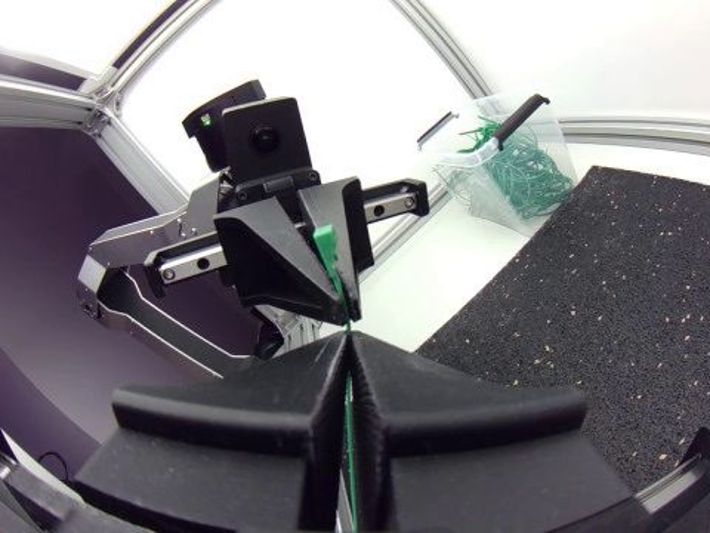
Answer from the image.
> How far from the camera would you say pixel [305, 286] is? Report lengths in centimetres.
Roughly 11.4 centimetres.
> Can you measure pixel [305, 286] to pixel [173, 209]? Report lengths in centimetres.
71.2 centimetres
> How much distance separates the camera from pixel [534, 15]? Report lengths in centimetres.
The camera is 40.9 centimetres from pixel [534, 15].
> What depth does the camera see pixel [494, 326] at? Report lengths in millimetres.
About 395 millimetres.
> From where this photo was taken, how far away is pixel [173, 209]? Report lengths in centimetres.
Maybe 68.8 centimetres.
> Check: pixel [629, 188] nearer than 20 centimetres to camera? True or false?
false
